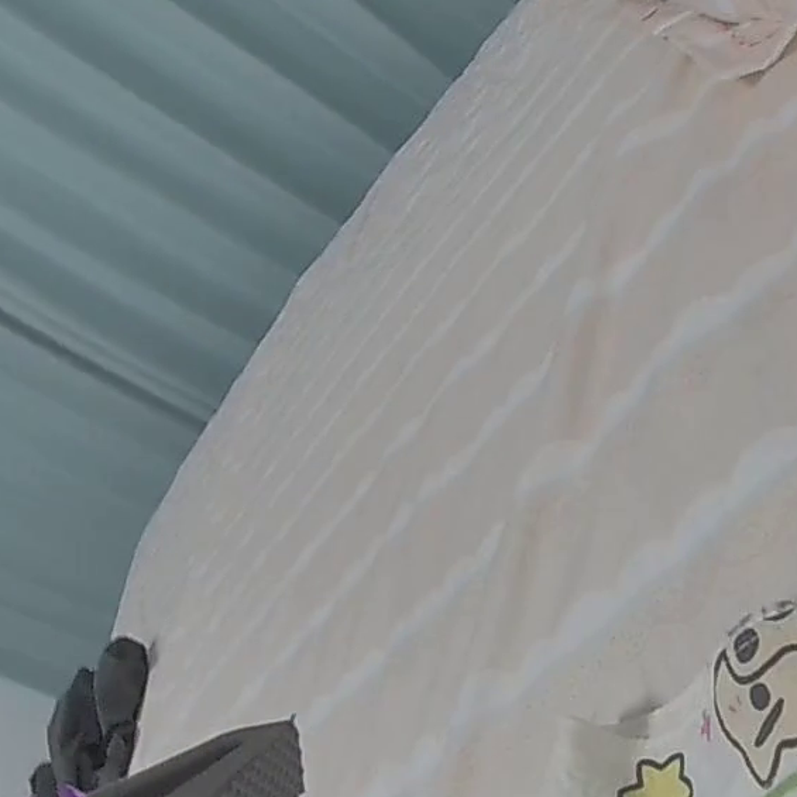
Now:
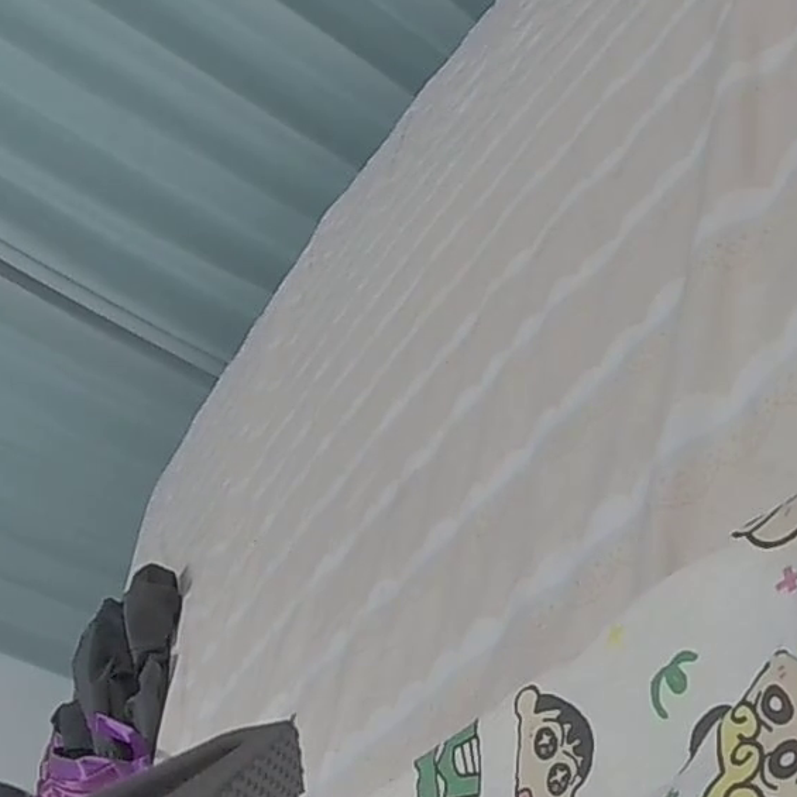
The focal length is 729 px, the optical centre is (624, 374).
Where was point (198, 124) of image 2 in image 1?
[181, 182]
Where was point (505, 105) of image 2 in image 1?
[438, 220]
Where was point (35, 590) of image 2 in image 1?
[35, 619]
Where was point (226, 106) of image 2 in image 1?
[208, 164]
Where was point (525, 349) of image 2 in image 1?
[398, 538]
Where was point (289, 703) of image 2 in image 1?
out of view
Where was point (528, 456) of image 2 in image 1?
[383, 660]
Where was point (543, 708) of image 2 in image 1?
out of view
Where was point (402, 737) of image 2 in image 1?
out of view
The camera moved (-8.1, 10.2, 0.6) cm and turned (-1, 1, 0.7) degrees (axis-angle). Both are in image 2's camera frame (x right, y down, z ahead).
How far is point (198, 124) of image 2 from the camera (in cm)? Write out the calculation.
In image 1: (181, 182)
Lens distortion: too large to triangulate
Estimated depth ~ 135.7 cm
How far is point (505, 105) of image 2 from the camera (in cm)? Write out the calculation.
In image 1: (438, 220)
Lens distortion: too large to triangulate
Estimated depth ~ 68.2 cm
